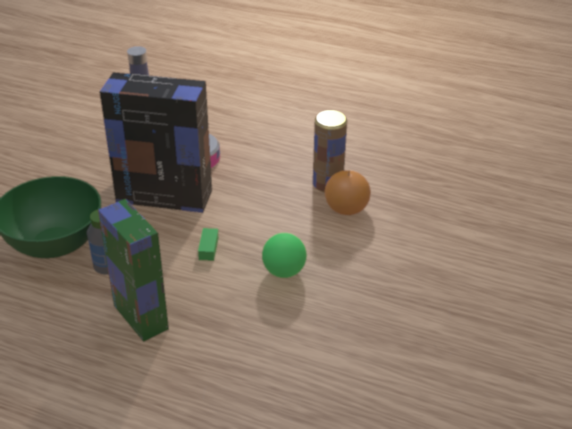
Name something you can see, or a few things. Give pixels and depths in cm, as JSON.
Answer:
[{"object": "box", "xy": [134, 269], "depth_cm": 107.4}]

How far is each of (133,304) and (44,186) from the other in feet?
1.069

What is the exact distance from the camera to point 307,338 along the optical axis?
116.5cm

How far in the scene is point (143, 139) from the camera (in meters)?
1.309

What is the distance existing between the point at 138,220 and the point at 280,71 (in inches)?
29.68

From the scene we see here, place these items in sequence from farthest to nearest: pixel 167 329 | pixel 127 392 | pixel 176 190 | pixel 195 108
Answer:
pixel 176 190 → pixel 195 108 → pixel 167 329 → pixel 127 392

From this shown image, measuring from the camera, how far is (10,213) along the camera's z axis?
1.313 meters

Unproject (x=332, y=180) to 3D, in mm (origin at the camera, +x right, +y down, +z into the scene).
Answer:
(74, -54, 1353)

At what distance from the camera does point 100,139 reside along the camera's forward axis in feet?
5.075

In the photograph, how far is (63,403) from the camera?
1.073m

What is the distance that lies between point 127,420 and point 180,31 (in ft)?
3.512

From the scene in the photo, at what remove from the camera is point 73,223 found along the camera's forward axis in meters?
1.345

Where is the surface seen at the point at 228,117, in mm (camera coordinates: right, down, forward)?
(-110, -185, 1611)

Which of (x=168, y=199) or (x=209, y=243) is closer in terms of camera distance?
(x=209, y=243)

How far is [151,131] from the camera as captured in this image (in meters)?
1.297

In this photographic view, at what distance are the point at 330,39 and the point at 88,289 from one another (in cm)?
88.8

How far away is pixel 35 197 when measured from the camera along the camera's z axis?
1.343 metres

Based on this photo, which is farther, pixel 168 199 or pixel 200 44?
pixel 200 44
